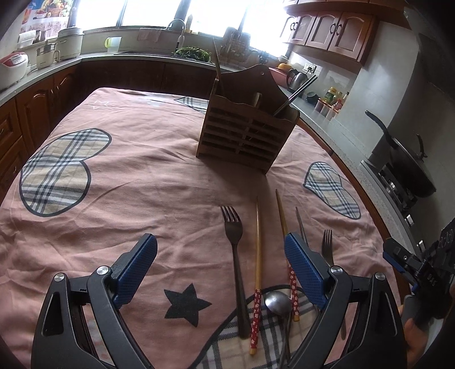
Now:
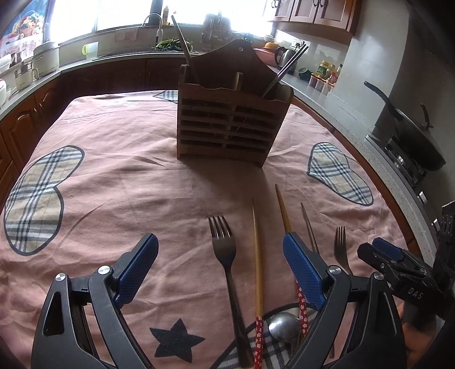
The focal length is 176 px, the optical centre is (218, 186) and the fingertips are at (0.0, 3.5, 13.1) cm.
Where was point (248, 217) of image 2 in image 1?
[252, 210]
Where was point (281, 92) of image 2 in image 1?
[290, 113]
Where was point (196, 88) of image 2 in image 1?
[223, 100]
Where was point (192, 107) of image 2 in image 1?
[218, 115]
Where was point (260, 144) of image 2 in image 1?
[266, 154]
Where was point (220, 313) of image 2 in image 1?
[225, 282]
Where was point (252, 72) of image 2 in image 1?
[268, 93]
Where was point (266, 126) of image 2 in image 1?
[274, 140]
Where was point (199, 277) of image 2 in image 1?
[210, 251]
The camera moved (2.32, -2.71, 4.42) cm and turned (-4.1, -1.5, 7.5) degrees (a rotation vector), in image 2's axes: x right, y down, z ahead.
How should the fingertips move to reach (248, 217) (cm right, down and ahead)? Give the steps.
In image 1: (252, 210)
Lens distortion: small
Without the rotation = (252, 210) rotated by (4.1, 1.5, -7.5) degrees = (259, 192)
Shift in y = 192 − 217 = -25 px
Pixels from centre = 192 − 186 = 6 px
Depth = (focal length × move down − pixels from centre × move ahead) ÷ shift = (176 × (-2.71) − 6 × 4.42) ÷ (-25) = (-476.96 − 26.52) ÷ (-25) = -503.48 ÷ (-25) = 20.1 cm
Right of the camera = (x − centre x) × depth ÷ focal length = (248 − 218) × 20.1 ÷ 176 = 3.4 cm
Down from the camera = (y − centre y) × depth ÷ focal length = (217 − 186) × 20.1 ÷ 176 = 3.5 cm
From the fingertips = (right, down, depth) − fingertips = (3.4, 3.5, 20.1) − (0.0, 3.5, 13.1) = (3.4, 0.0, 7.0) cm
If I closed now, would that point be between the fingertips? no
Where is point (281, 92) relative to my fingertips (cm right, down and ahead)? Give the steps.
In image 1: (290, 113)
Lens distortion: too large to triangulate
Depth ≈ 21.3 cm
Right of the camera ≈ 8.9 cm
Down from the camera ≈ -13.3 cm
From the fingertips = (right, down, depth) − fingertips = (8.9, -13.3, 21.3) − (0.0, 3.5, 13.1) = (8.9, -16.8, 8.2) cm
If I closed now, would that point be between the fingertips? no
